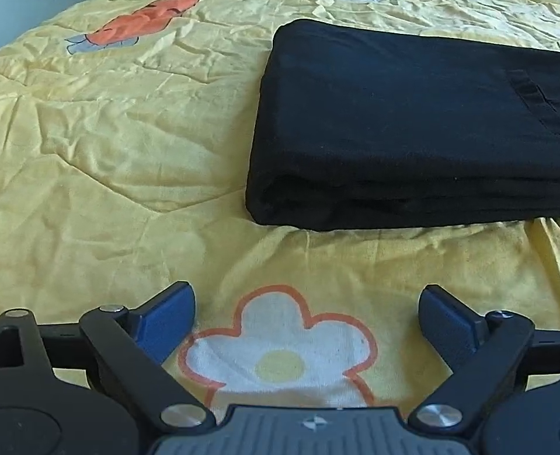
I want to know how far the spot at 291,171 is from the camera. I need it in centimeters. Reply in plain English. From where the picture was taken, the spot at 291,171 is about 17.5 cm away.
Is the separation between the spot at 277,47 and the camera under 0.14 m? No
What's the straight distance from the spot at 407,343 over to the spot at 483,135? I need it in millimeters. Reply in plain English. The direct distance between the spot at 407,343 and the spot at 483,135 works out to 115 mm.
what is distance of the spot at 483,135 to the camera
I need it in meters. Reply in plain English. The camera is separated from the spot at 483,135 by 0.195 m.
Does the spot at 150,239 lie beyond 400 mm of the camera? No
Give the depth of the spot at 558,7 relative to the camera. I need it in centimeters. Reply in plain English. From where the picture was taken, the spot at 558,7 is about 55.0 cm away.
